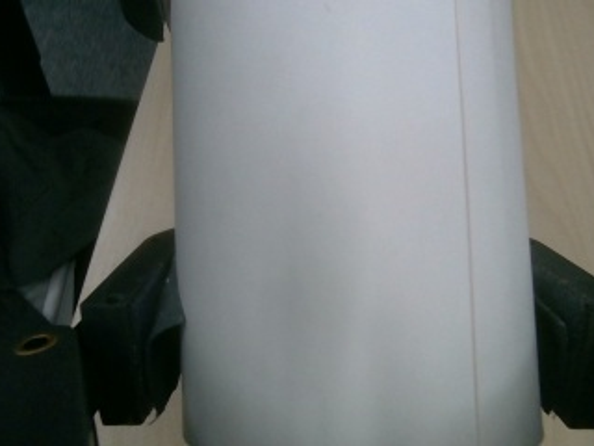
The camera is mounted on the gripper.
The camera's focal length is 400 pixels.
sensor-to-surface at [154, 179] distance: 223 mm
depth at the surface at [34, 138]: 341 mm
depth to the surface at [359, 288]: 62 mm
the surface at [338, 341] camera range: 62 mm
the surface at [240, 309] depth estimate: 66 mm
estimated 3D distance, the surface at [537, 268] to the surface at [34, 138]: 385 mm
